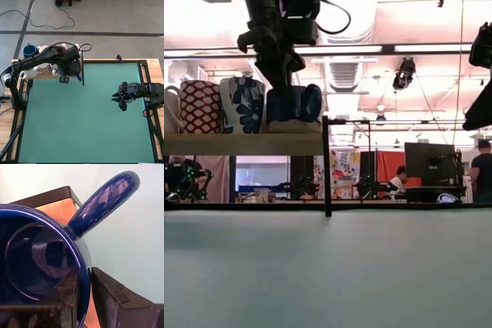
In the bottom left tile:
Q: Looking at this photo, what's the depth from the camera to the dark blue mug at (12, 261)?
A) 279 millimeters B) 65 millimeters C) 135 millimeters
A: C
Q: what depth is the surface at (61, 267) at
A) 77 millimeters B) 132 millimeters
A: B
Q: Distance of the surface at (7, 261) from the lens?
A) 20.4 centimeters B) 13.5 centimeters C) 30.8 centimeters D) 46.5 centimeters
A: B
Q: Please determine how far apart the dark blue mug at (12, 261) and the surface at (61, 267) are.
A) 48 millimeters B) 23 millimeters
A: A
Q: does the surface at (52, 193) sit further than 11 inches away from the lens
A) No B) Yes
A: A
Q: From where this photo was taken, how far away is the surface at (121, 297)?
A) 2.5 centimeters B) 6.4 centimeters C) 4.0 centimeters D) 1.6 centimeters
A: B
